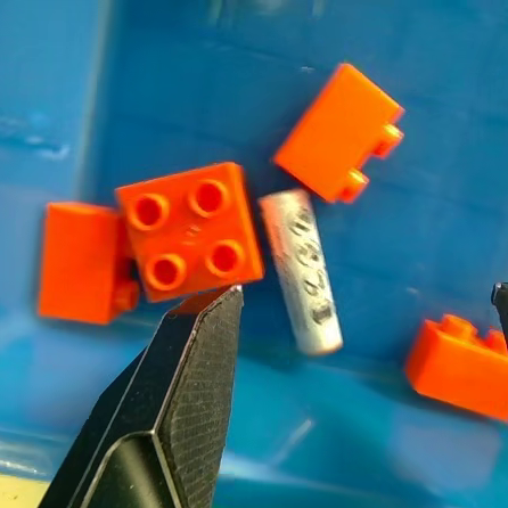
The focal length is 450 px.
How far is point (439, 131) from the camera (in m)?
0.138
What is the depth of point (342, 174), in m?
0.122
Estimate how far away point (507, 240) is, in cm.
14.4
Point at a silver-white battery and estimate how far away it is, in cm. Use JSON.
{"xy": [288, 215], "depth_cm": 12.7}
